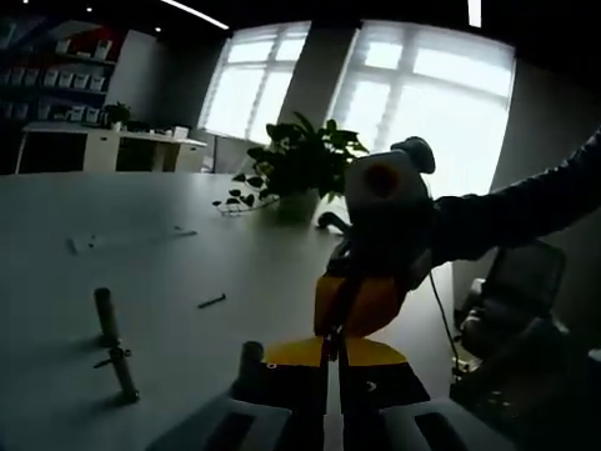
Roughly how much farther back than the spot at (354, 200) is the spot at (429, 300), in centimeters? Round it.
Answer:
33 centimetres
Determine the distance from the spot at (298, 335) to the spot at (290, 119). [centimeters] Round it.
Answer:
292 centimetres
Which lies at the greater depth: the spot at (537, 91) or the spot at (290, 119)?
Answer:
The spot at (290, 119)
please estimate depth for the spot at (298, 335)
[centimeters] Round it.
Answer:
35 centimetres
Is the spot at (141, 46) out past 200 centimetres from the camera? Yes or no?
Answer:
Yes
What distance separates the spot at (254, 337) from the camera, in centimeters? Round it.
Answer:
32 centimetres
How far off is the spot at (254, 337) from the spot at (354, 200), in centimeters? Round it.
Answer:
22 centimetres
